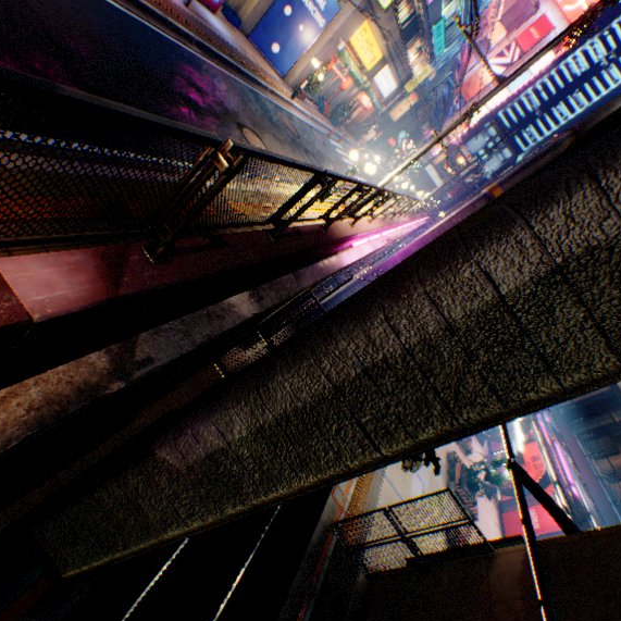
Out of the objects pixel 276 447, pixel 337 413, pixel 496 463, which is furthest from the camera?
pixel 496 463

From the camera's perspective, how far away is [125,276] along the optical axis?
2.89m

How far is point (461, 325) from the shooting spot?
9.05 feet

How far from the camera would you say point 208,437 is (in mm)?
4076

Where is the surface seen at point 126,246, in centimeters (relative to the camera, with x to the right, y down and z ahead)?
(-166, -57, 309)

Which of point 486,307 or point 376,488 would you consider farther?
point 376,488

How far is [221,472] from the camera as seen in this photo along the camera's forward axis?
13.6ft

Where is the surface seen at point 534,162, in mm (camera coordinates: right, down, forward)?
(8390, -5532, 13675)

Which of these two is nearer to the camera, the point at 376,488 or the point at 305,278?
the point at 305,278

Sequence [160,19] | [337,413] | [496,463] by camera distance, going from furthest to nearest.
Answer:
[496,463] > [160,19] > [337,413]

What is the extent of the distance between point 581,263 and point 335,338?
1.85 meters

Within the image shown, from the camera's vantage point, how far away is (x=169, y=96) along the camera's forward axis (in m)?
8.40

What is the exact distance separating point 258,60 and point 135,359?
20230 mm

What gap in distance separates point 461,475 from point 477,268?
1021 inches

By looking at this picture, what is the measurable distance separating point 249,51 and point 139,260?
1950cm

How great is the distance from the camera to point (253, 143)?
1140cm

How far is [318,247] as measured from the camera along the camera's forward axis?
7300 millimetres

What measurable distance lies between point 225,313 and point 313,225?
343 cm

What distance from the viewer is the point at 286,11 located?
1840cm

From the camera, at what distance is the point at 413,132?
1749 inches

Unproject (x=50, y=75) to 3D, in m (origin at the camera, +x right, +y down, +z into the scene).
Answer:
(-4.13, -3.71, 5.48)

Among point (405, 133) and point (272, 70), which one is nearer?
point (272, 70)

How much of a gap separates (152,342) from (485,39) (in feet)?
241
